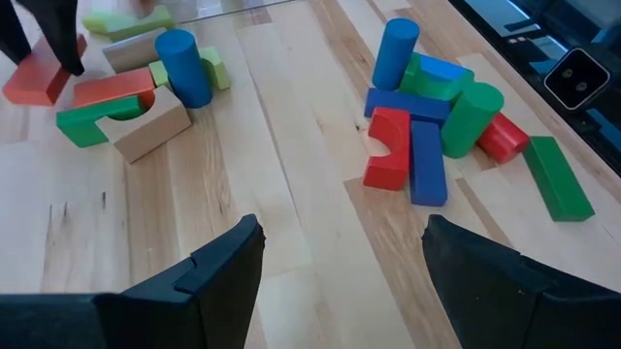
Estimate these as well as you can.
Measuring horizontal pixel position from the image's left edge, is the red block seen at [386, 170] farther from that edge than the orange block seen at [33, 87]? Yes.
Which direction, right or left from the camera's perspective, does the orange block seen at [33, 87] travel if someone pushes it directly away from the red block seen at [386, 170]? Left.
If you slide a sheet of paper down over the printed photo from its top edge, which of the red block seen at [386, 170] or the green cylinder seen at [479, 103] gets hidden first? The green cylinder.
